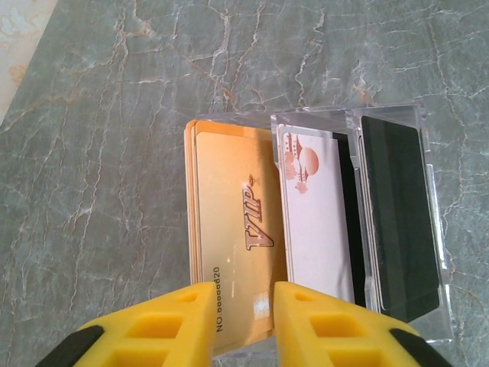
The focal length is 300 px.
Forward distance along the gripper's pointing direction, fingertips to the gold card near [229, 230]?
3.3 cm
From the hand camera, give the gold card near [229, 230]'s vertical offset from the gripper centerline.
up 0.2 cm
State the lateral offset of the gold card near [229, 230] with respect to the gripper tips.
left 0.6 cm
